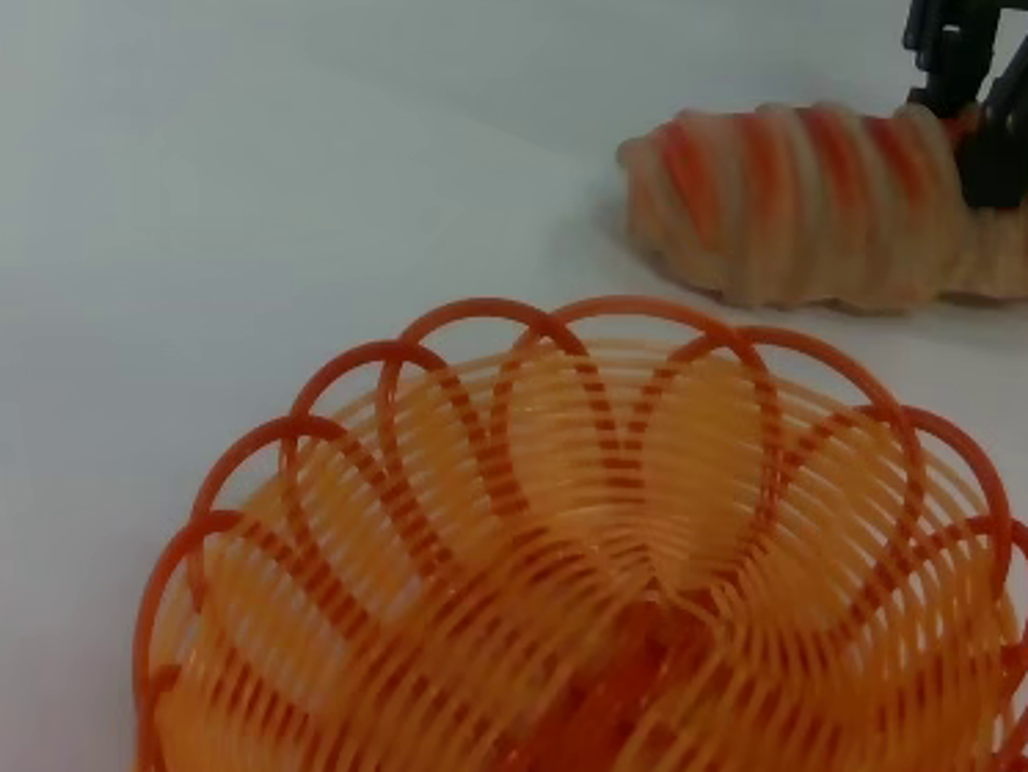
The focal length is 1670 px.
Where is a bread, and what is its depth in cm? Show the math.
Pixel: (789, 205)
Edges: (895, 114), (895, 312)
Size in pixels = 312 - 114 = 198 px
True size ≈ 4.7 cm
Distance from the camera = focal length * true size / size in pixels = 1670 * 4.7 / 198 = 39.6 cm
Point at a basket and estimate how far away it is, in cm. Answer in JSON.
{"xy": [596, 607], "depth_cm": 30.4}
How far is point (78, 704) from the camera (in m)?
0.30
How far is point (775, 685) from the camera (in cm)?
29.2
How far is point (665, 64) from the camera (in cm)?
51.7
